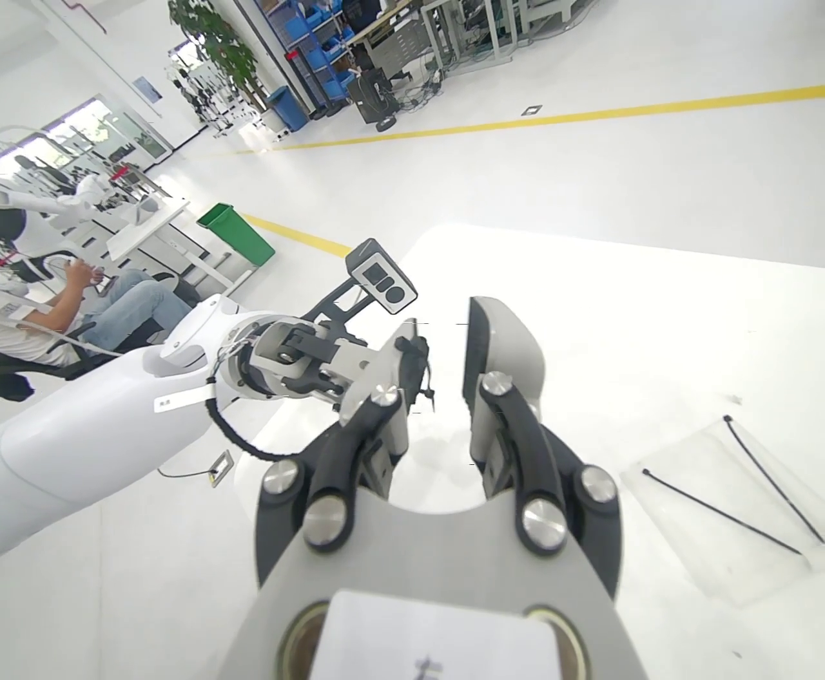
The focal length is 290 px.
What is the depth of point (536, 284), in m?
0.430
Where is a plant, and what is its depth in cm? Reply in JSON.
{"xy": [216, 41], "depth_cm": 401.2}
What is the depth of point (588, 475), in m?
0.067
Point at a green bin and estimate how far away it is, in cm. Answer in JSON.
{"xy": [222, 220], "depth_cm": 215.6}
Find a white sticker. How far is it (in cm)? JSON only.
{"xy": [374, 636], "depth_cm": 4.3}
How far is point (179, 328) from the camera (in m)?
0.279
